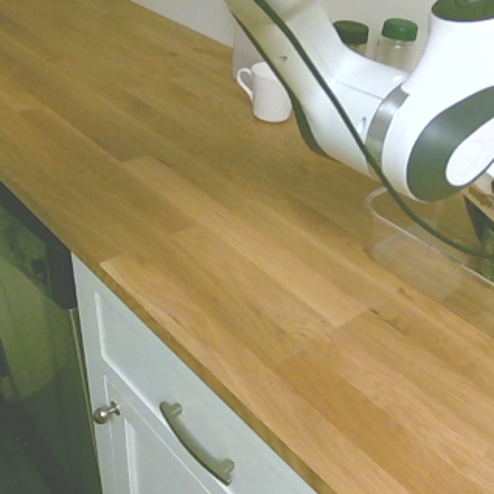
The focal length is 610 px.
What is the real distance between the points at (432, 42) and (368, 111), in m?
0.070
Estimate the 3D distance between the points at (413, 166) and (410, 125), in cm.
3.2
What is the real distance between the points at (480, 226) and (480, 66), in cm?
28.2
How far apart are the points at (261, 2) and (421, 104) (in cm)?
17.3
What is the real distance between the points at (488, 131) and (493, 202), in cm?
16.0
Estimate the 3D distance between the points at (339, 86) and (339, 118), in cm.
3.0
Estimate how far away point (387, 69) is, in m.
0.521
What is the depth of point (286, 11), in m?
0.360
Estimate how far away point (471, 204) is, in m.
0.702
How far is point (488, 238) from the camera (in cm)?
73.7
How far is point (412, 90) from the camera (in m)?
0.478
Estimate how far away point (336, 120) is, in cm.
52.7
